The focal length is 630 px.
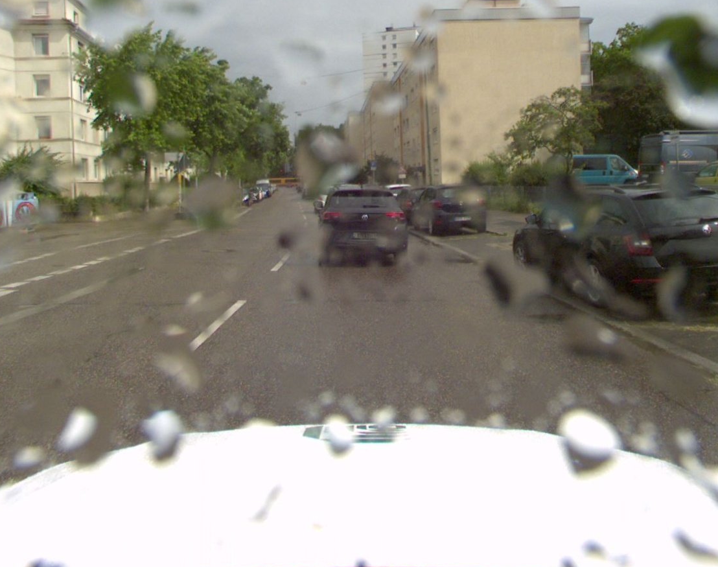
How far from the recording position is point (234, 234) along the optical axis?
64.1 ft

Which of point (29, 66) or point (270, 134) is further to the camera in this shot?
point (270, 134)

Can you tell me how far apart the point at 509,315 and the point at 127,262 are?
27.8 feet

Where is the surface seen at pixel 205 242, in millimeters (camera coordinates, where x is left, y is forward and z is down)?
(4243, 17112, -1157)

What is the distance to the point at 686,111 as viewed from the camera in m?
56.3

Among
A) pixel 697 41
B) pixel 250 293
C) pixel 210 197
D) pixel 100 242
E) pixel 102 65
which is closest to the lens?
pixel 250 293

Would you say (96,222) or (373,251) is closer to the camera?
(373,251)

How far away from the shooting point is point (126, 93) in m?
32.2

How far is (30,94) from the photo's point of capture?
144ft

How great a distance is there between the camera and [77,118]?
46173mm

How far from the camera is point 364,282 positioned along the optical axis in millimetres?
9944

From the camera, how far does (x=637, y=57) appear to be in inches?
2088

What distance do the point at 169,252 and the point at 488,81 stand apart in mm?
43612

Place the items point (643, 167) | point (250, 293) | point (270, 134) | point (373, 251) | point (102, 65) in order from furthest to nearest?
point (270, 134)
point (102, 65)
point (643, 167)
point (373, 251)
point (250, 293)

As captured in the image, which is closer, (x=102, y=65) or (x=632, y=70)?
(x=102, y=65)

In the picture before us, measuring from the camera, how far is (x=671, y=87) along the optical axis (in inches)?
2066

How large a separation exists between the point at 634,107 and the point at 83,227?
4166 centimetres

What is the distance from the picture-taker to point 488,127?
5271cm

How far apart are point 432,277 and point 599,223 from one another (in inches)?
144

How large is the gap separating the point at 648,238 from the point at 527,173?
2414 cm

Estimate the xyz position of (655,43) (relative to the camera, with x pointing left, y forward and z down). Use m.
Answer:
(-27.25, 55.87, -21.88)

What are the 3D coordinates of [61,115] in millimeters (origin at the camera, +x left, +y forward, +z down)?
(21696, 43870, -11983)

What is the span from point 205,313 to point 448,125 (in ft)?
157
